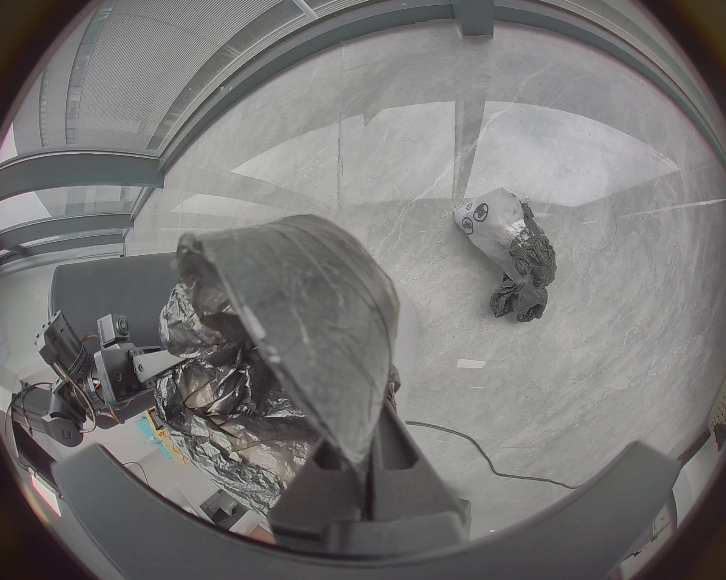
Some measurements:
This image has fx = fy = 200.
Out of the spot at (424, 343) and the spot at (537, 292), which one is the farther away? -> the spot at (424, 343)
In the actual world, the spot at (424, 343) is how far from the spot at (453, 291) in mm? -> 104mm
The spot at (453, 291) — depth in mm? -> 297mm
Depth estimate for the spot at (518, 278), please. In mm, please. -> 209mm
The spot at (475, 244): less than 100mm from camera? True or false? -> false
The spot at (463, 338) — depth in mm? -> 305mm
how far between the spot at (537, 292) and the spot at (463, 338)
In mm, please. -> 153mm
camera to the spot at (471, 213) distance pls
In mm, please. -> 231mm
